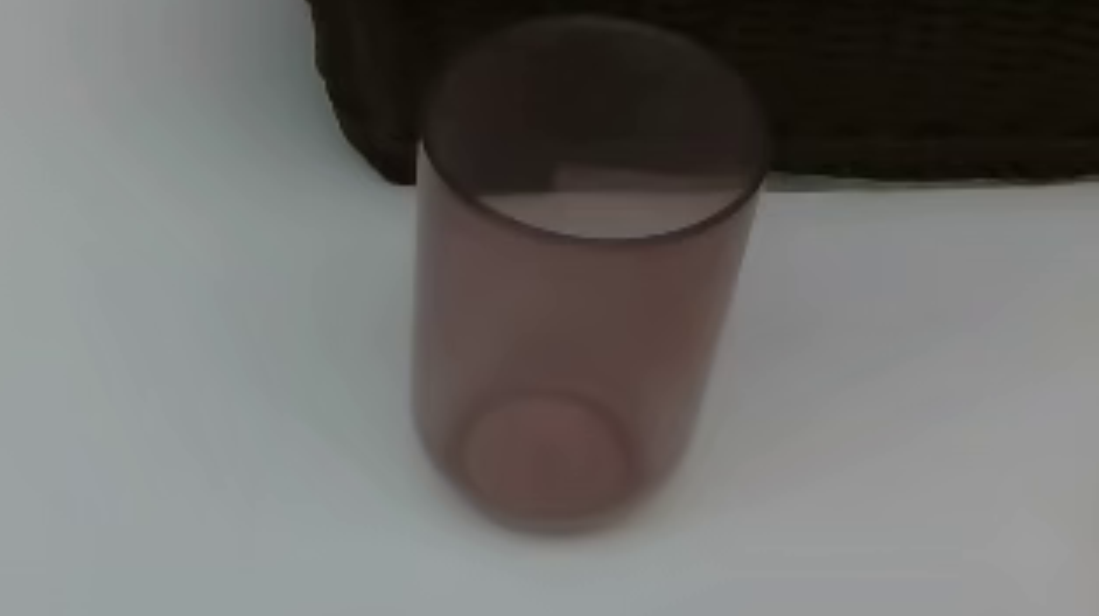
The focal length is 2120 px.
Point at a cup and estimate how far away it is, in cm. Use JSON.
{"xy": [582, 278], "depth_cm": 40.0}
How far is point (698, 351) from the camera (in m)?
0.43
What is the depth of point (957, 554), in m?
0.47
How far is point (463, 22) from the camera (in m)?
0.49
